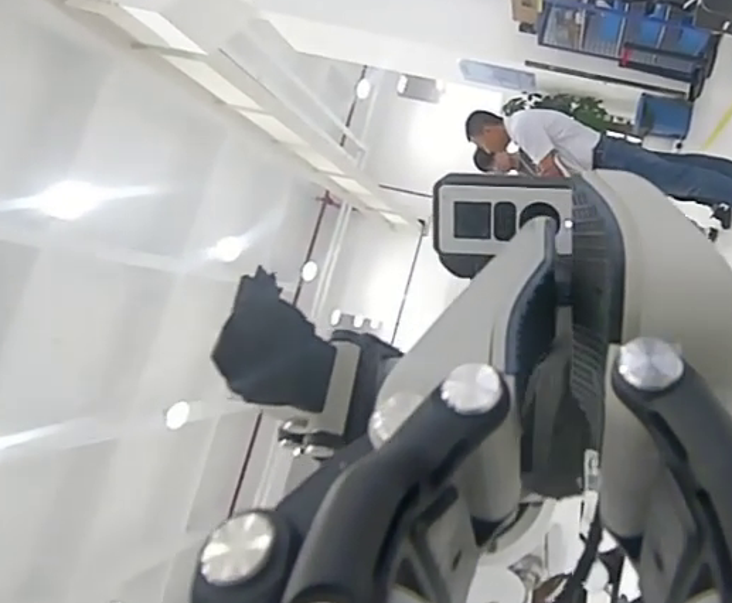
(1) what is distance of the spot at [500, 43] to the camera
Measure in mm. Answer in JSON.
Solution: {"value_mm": 3985}
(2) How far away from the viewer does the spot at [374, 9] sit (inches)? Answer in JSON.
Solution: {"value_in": 163.6}
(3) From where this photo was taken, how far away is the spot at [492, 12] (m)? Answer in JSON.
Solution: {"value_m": 3.962}
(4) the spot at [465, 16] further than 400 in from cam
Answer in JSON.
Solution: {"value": false}
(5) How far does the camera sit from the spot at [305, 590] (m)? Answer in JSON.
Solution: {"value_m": 0.071}
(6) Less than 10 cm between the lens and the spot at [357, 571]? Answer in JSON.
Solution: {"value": true}
